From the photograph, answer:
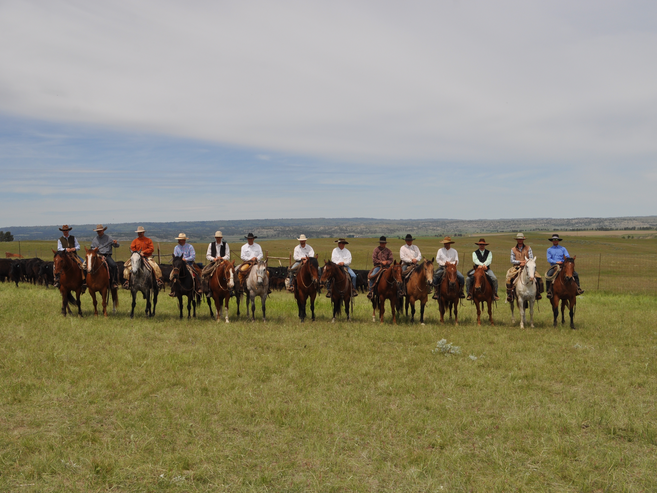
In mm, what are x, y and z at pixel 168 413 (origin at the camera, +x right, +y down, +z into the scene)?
(-2229, 2319, 6377)

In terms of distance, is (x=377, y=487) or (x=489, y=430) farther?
(x=489, y=430)

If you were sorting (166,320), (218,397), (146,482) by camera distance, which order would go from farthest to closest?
(166,320)
(218,397)
(146,482)

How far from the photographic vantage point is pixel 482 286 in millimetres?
14079

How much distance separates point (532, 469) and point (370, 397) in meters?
2.66

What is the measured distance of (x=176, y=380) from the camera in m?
7.82

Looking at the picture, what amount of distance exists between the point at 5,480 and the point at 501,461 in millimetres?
5212

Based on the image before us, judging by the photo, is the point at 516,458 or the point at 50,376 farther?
the point at 50,376

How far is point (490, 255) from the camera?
48.0ft

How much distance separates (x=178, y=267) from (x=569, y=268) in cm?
1148

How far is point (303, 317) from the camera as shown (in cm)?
1449

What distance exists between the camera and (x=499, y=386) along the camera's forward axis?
7911mm

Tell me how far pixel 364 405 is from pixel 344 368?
1.96 m

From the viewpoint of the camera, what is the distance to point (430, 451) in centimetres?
551

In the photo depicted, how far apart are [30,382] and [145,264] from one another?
6975 mm

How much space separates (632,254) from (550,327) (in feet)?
121

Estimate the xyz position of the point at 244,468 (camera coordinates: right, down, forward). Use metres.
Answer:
(-0.91, 2.41, 5.00)

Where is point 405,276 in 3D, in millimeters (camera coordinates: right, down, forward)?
(2426, 939, 14751)

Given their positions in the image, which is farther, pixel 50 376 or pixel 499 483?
pixel 50 376

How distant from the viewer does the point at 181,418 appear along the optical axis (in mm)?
6252

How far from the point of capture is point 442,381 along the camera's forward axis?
8137mm

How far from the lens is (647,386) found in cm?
803

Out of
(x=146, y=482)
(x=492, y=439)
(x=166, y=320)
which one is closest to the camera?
(x=146, y=482)
